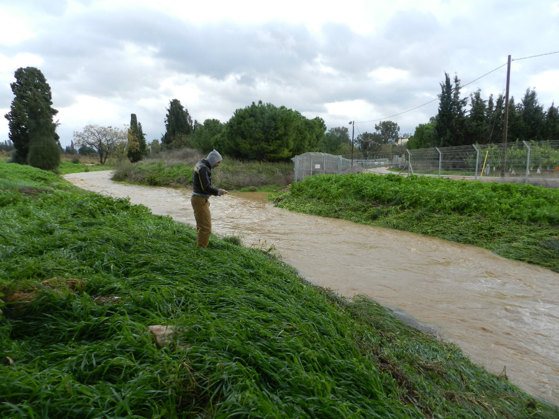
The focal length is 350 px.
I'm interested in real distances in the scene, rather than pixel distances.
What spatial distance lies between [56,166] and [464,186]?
34.1 meters

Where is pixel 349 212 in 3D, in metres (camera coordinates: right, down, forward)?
(2.77, 0.12, 13.77)

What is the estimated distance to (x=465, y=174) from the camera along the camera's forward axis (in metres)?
18.3

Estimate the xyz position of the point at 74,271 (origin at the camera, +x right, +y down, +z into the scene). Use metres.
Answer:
(-2.19, 0.66, 3.75)

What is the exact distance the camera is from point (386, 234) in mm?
10805

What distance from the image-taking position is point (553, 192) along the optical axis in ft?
34.7

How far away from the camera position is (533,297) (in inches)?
235

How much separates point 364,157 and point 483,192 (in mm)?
34881

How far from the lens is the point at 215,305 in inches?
133

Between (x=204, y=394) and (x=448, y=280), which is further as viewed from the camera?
(x=448, y=280)

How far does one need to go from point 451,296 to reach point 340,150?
61734 millimetres

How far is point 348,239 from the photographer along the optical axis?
33.2 feet

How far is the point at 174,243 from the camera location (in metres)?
5.82

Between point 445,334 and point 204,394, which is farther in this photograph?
point 445,334

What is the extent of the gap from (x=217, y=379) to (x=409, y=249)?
7.78 m

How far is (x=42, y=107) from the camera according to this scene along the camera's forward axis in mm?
32750

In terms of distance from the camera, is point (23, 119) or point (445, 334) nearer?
point (445, 334)

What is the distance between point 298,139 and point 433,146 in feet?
55.6

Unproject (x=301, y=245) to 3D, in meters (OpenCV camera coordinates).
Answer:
(0.59, 0.97, 9.41)

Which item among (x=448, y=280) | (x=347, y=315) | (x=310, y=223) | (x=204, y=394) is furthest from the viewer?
(x=310, y=223)

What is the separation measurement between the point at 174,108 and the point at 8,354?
60233 mm

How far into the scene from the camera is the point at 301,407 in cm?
226

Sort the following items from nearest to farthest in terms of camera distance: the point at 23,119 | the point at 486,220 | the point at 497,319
the point at 497,319 < the point at 486,220 < the point at 23,119
